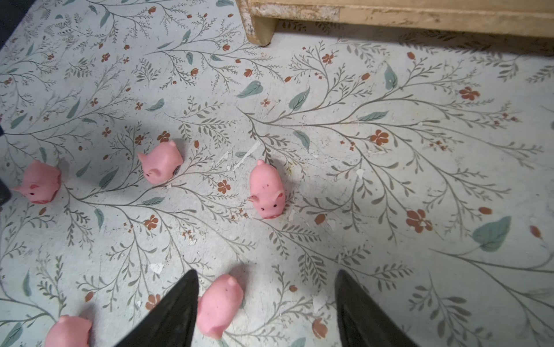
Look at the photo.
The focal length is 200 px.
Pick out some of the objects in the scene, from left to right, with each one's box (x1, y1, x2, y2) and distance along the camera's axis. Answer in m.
1. pink pig toy: [13, 160, 61, 204], 0.235 m
2. pink pig toy: [45, 315, 92, 347], 0.175 m
3. pink pig toy: [138, 140, 184, 185], 0.204 m
4. pink pig toy: [196, 274, 244, 340], 0.152 m
5. pink pig toy: [248, 160, 285, 219], 0.171 m

